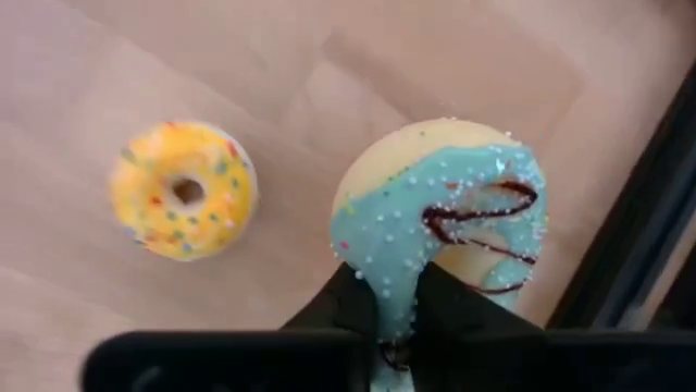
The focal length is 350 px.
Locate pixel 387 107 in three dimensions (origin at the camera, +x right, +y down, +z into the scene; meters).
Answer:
(0.016, -0.038, 0.148)

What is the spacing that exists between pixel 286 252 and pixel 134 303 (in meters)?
0.06

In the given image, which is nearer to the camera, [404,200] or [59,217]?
[404,200]

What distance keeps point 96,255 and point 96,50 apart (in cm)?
7.6

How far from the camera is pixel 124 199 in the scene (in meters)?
0.12

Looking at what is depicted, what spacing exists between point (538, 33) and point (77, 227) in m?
0.21

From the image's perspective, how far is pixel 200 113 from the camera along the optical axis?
13.5cm

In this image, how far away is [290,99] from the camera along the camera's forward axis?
14.1 cm

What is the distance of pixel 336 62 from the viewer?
143 mm

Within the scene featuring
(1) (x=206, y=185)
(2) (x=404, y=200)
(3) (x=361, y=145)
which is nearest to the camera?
(2) (x=404, y=200)

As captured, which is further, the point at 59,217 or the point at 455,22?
the point at 455,22

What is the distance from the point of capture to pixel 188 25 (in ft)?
0.43

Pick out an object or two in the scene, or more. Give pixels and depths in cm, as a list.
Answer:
- teal-frosted donut (446, 207): 8.1 cm
- small yellow donut (183, 191): 12.8 cm

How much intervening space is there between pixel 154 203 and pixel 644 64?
0.23 metres

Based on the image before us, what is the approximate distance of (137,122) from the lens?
13.1 cm

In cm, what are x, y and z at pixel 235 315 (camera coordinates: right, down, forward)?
(-4.6, 4.8, 14.3)

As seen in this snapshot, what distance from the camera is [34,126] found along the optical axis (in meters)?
0.12

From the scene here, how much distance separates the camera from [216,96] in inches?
5.34
